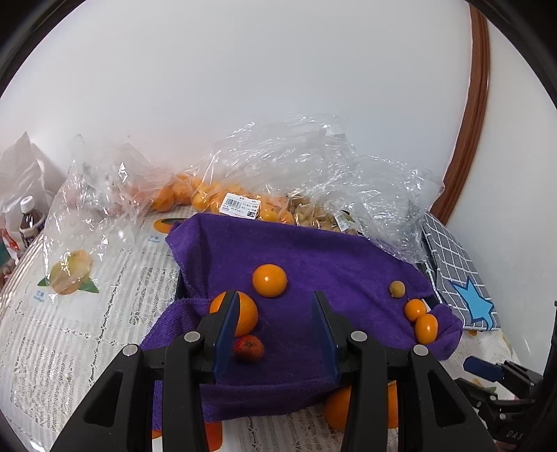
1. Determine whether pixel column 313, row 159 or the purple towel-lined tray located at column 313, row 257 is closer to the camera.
purple towel-lined tray located at column 313, row 257
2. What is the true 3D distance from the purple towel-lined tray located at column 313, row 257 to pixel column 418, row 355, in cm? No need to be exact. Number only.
24
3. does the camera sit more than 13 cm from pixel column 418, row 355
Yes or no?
no
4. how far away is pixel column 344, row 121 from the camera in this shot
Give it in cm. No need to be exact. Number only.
39
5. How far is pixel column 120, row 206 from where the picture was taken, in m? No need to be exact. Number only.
0.21
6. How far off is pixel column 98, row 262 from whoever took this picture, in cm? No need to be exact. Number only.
18
